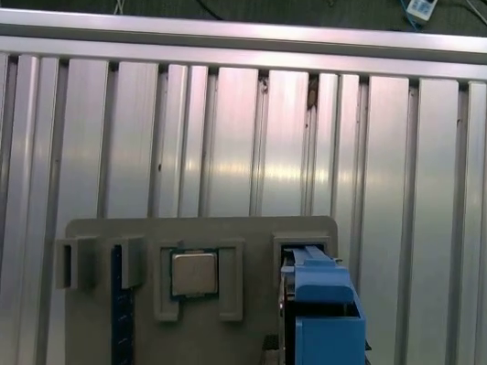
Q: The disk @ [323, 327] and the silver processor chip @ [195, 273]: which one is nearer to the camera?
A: the disk
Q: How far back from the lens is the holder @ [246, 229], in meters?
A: 0.275m
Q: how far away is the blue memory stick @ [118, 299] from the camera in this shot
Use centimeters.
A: 25.3cm
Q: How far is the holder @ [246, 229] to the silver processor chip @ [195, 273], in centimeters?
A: 5.0cm
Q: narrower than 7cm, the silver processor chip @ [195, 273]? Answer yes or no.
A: yes
